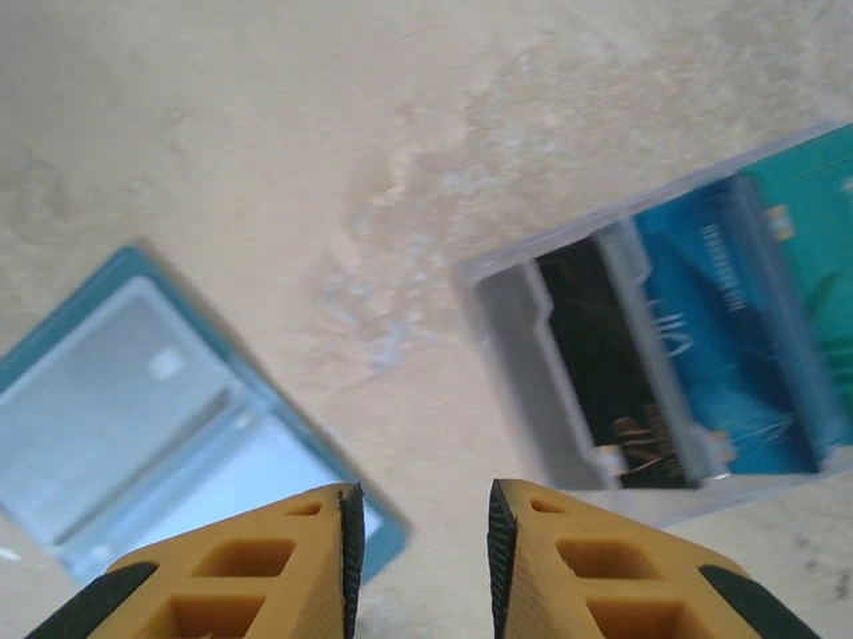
Would a sideways shift to the camera's right take the gripper away from or toward the blue card located at x=707, y=306?
=> toward
If the gripper moved right, as seen from its wrist camera, would that carry it toward the teal card located at x=813, y=240?
=> yes
